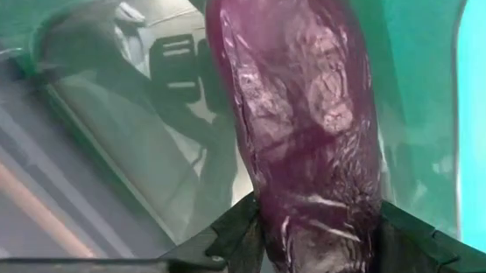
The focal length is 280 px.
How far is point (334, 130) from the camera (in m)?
0.076
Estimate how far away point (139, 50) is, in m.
0.115
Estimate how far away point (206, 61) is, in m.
0.117
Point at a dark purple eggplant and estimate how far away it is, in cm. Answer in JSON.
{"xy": [296, 142], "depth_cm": 7.7}
